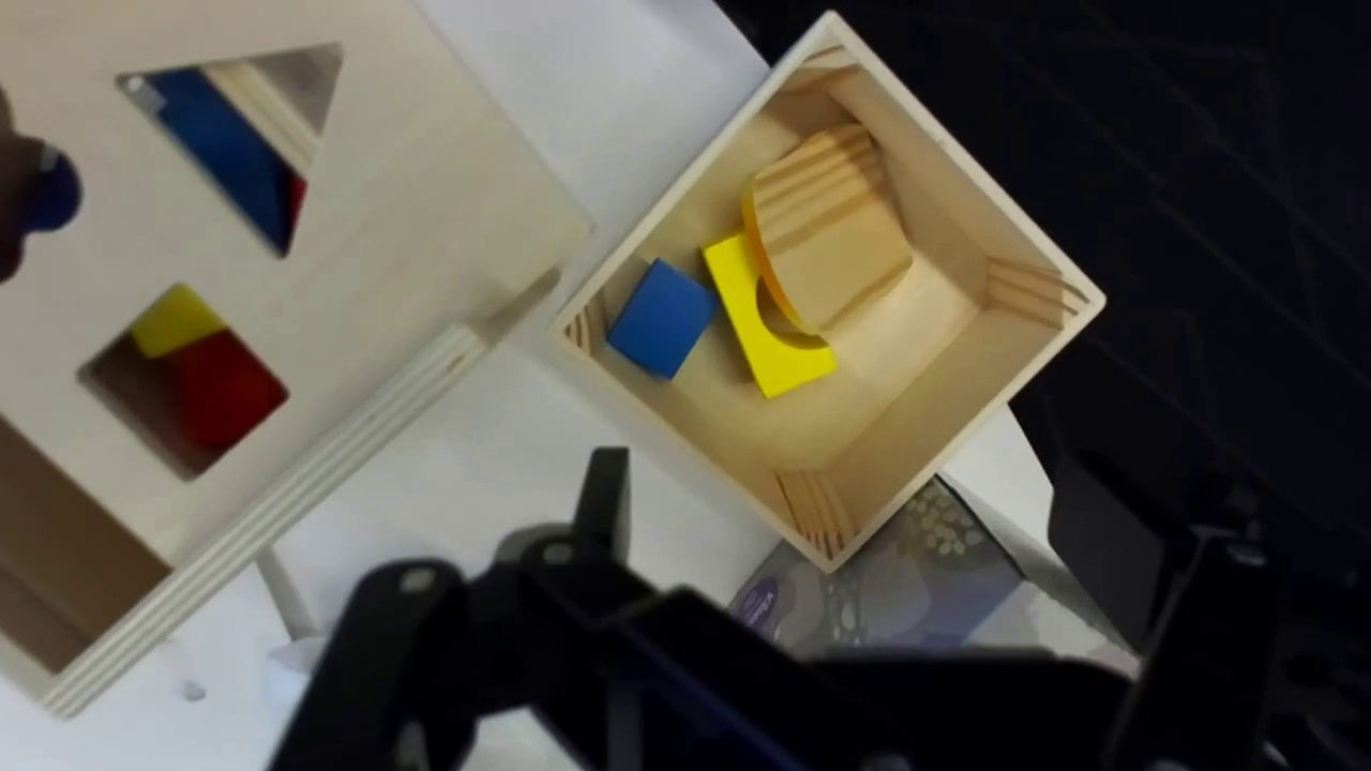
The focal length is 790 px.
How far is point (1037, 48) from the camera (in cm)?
104.9
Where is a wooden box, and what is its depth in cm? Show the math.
Position in the image: (820, 456)
Opposite edges: (661, 459), (970, 156)
Span in the image = √((970 − 661)² + (459 − 156)²) = 433 px
Physical span ≈ 16.5 cm
Depth = focal length × physical span ÷ span in the image = 790 × 16.5 ÷ 433 = 30.1 cm
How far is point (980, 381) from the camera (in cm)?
28.0
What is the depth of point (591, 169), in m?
0.298
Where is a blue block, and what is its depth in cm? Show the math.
Position in the image: (668, 312)
Opposite edges: (636, 362), (689, 278)
Span in the image = √((689 − 636)² + (362 − 278)²) = 99 px
Physical span ≈ 3.7 cm
Depth = focal length × physical span ÷ span in the image = 790 × 3.7 ÷ 99 = 29.5 cm
